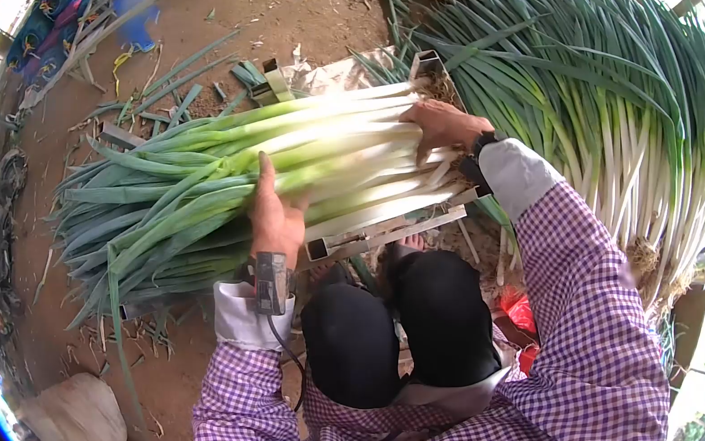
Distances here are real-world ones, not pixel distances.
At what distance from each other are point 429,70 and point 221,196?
1.432 ft

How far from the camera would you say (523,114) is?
603 millimetres

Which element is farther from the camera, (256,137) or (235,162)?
(256,137)

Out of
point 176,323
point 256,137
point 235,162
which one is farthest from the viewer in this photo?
point 176,323

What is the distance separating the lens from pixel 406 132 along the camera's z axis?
413 mm

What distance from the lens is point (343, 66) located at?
31.74 inches

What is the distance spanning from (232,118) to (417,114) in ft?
1.060

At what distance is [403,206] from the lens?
1.628 ft

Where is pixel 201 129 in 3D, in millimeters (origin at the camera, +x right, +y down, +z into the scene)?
(-279, -160, 433)

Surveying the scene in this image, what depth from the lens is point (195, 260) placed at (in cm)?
43.5

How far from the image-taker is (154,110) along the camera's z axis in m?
0.823

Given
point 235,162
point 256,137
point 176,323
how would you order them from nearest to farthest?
point 235,162
point 256,137
point 176,323

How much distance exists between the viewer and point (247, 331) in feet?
0.933

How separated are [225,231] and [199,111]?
0.673 meters

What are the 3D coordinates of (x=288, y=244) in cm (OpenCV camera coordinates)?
(-7.9, 3.0, 33.4)

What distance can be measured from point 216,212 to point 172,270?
19.1 cm

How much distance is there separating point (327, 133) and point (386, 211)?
18.3 centimetres

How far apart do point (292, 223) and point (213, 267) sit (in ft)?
0.697

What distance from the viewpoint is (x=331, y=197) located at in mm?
450

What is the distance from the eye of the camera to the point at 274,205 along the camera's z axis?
34.1cm

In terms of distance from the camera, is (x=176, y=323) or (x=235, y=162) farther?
(x=176, y=323)

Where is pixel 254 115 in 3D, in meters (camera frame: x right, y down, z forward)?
(-0.178, -0.185, 0.450)

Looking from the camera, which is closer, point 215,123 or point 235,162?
point 235,162
